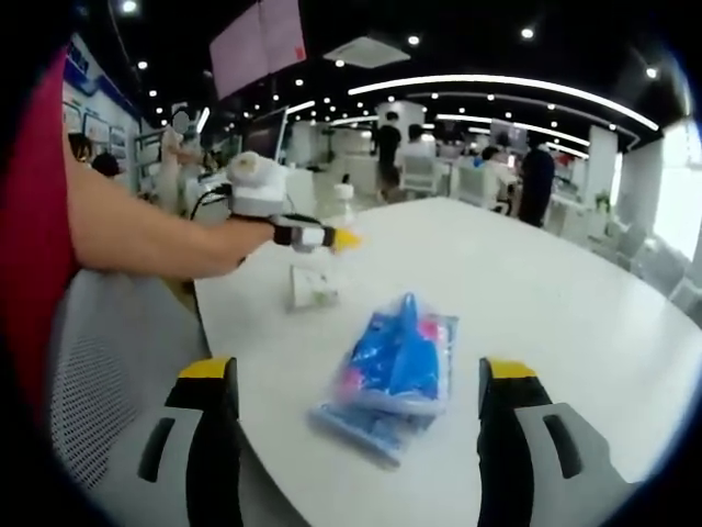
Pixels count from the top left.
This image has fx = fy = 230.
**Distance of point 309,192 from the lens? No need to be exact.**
216 cm

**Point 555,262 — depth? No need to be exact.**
52 cm

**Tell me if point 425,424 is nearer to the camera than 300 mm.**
Yes

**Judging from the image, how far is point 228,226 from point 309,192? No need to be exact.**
204 cm

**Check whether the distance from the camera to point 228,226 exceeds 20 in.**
No

